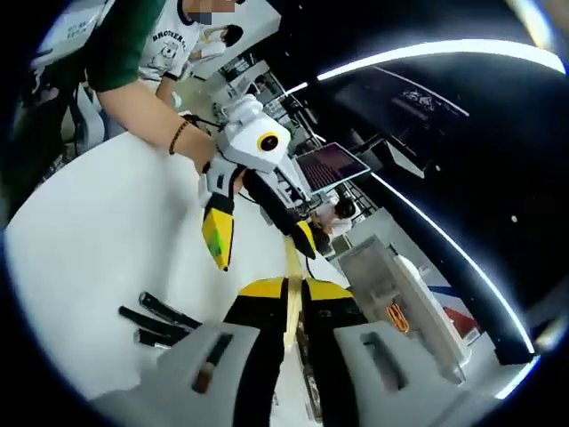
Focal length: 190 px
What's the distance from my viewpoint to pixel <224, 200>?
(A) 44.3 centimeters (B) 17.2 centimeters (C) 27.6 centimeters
B

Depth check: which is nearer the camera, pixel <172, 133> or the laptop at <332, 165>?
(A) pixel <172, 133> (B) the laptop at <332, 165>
A

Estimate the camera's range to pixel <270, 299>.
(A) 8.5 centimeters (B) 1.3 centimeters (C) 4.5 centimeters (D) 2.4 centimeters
A

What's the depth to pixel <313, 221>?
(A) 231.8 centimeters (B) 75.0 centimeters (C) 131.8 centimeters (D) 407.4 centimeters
A

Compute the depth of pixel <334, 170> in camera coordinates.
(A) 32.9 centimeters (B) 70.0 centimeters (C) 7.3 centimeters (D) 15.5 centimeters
B

